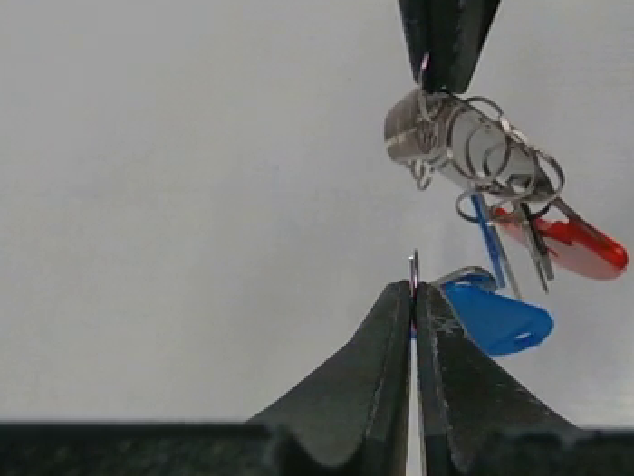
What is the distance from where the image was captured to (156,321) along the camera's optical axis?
18.55 inches

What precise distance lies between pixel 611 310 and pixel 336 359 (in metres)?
0.300

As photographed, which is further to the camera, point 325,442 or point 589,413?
point 589,413

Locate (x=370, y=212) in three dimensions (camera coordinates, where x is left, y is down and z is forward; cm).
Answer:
(-3.3, -1.6, 43.8)

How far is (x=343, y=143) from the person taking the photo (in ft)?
1.520

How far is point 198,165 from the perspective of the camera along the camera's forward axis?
0.503 m

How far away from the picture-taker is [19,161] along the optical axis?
0.571 m

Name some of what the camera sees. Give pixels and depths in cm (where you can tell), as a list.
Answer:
- keyring (473, 147)
- white table (109, 190): 52.5 cm
- blue-headed key (497, 315)

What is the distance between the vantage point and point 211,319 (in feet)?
1.495

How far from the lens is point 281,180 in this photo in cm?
47.2

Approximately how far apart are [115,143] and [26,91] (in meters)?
0.112

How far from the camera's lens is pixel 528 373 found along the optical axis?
36.7 cm

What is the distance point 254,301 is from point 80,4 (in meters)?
0.323

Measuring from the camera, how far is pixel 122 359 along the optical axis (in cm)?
47.1

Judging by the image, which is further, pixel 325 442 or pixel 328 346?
pixel 328 346

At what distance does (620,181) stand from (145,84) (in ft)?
1.152

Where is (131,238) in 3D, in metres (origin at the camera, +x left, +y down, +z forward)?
(0.124, 0.000, 0.503)
